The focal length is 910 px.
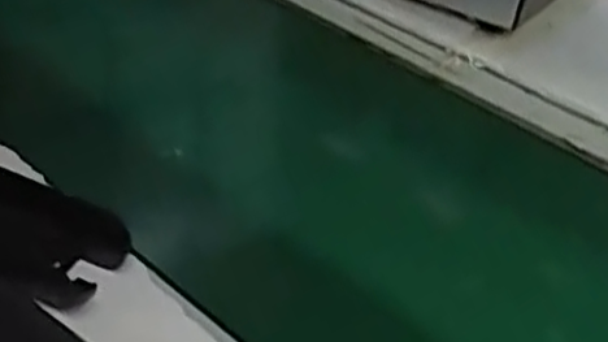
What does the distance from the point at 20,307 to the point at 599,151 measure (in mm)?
391

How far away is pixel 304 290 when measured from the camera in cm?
54.0

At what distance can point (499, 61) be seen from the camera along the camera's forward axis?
2.267ft

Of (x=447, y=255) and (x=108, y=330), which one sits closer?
(x=108, y=330)

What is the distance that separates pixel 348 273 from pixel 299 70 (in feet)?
1.495

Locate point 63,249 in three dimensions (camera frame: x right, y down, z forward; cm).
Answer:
(-11.3, 3.7, 42.3)

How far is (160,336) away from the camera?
39.3 centimetres

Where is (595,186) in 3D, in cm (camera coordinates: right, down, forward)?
(17.9, 0.9, 56.3)

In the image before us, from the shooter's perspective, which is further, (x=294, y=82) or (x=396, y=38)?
(x=294, y=82)

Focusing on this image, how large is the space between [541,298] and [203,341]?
7.24 inches

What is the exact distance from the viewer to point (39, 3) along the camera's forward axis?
4.124ft

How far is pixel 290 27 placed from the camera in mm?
972

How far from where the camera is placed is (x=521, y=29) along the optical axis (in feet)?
2.412

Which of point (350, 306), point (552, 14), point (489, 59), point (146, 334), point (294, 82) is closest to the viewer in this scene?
point (146, 334)

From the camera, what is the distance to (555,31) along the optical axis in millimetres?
745

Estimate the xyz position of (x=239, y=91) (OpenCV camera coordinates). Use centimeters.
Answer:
(-7.9, -9.7, 111.0)

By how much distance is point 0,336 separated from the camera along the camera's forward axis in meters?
0.377

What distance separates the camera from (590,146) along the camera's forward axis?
60.6 cm

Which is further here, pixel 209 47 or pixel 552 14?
pixel 209 47

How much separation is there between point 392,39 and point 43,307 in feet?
1.407

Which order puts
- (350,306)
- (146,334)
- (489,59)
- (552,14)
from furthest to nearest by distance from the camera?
1. (552,14)
2. (489,59)
3. (350,306)
4. (146,334)

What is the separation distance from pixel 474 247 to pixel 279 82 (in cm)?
53.3
